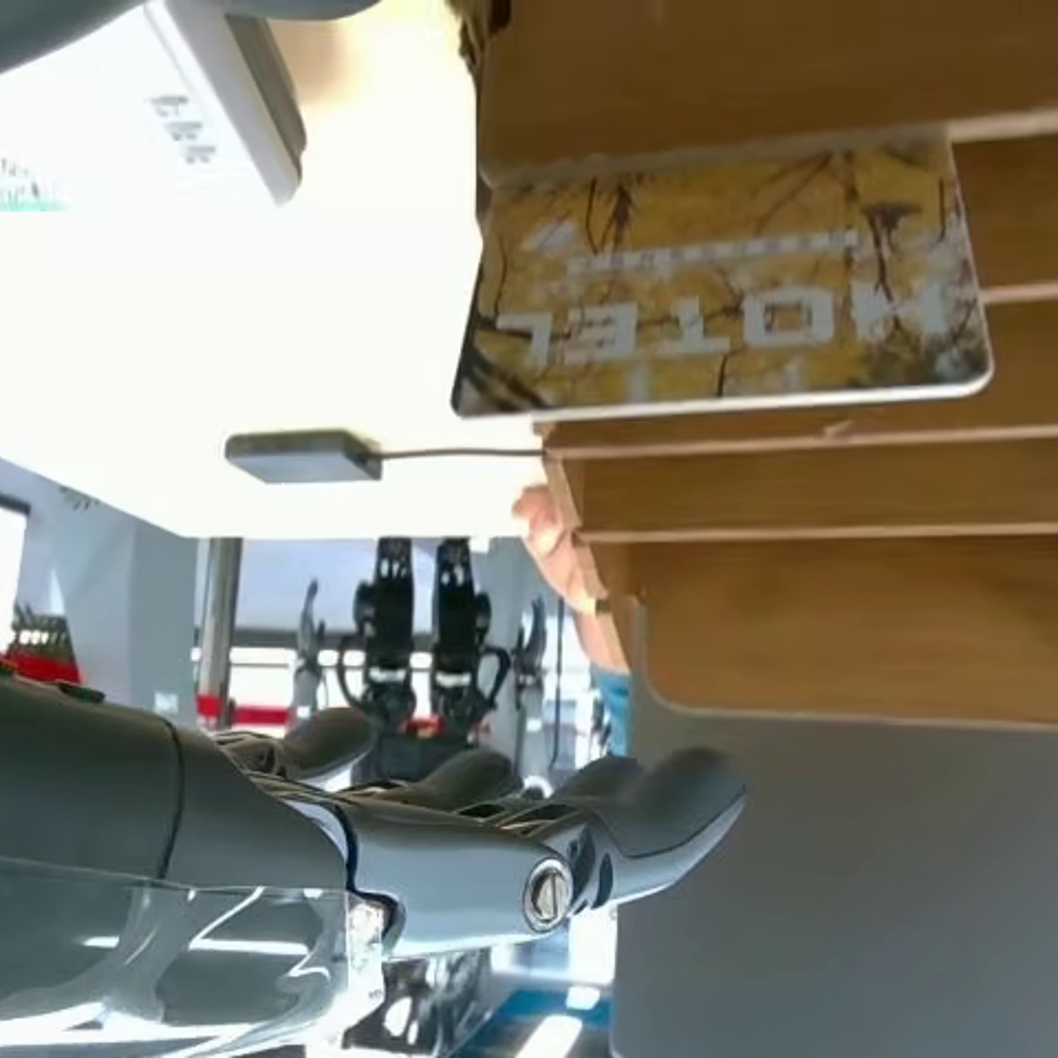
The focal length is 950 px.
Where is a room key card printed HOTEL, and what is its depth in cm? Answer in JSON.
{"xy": [721, 285], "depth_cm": 11.0}
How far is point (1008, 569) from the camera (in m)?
0.214
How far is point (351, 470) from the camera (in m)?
0.500
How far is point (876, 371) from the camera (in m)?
0.097
